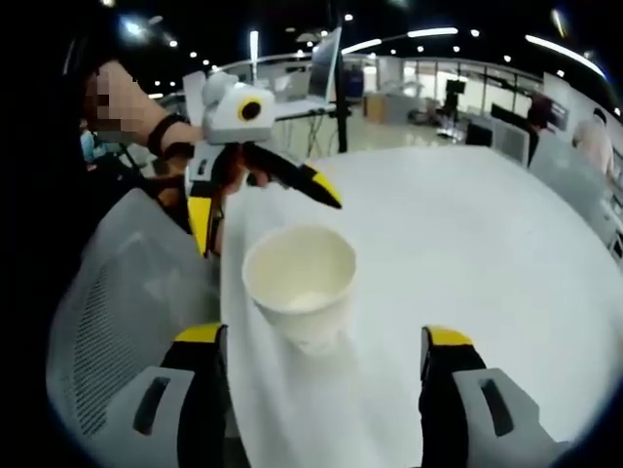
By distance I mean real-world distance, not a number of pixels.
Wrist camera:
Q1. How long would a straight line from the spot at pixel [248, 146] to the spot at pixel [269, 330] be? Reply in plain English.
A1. Taking depth into account, the spot at pixel [248, 146] and the spot at pixel [269, 330] are 8.4 inches apart.

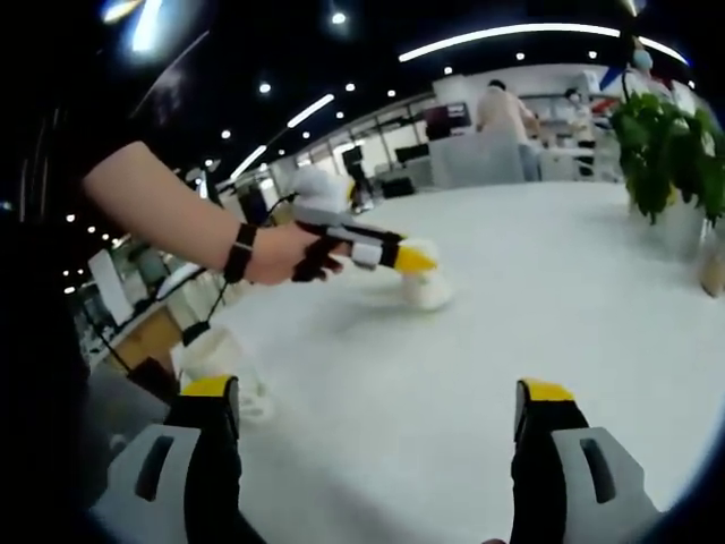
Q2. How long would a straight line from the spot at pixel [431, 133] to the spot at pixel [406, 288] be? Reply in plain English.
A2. Taking depth into account, the spot at pixel [431, 133] and the spot at pixel [406, 288] are 115.8 inches apart.

